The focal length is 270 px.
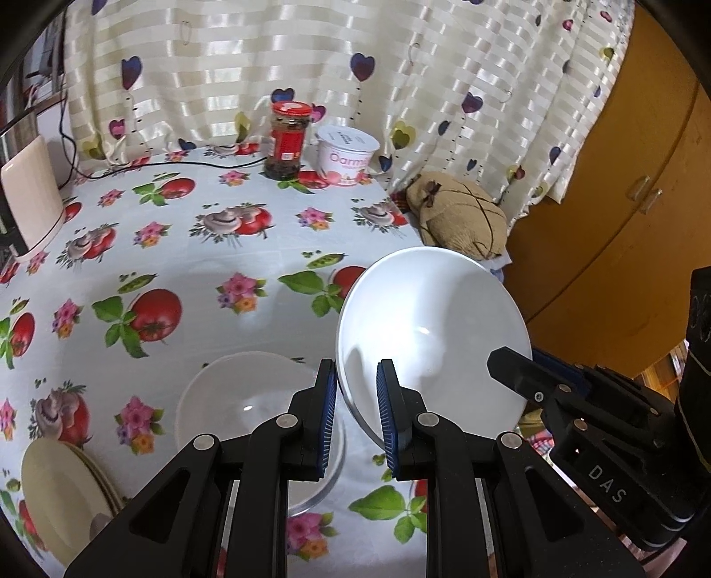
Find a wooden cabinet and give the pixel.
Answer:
[622, 214]

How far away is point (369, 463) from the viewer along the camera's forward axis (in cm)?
21.6

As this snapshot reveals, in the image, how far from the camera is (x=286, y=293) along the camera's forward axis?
300 mm

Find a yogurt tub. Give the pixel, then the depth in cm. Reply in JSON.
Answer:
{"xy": [347, 156], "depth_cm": 41.0}

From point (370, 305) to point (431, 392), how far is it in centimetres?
6.8

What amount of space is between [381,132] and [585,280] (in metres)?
0.759

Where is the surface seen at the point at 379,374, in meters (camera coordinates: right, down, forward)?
(0.011, 0.031, 0.110)

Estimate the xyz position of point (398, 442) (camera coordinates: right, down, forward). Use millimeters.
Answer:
(13, 41, 70)

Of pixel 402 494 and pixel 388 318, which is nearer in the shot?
pixel 388 318

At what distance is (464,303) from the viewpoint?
16.1cm

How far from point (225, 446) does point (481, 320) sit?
0.152 m

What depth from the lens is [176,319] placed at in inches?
9.57

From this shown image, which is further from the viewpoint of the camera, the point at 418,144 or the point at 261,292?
the point at 418,144

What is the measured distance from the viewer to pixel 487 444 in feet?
0.223

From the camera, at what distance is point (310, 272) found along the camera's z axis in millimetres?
327

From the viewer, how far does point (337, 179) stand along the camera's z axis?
17.84 inches

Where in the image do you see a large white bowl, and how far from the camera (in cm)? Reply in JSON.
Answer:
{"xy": [433, 338], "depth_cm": 16.9}

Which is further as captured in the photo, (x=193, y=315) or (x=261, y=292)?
(x=261, y=292)

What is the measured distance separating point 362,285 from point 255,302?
18.6 centimetres

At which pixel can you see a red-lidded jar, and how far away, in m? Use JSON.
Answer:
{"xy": [289, 138], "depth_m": 0.367}

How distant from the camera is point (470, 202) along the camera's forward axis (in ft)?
2.031
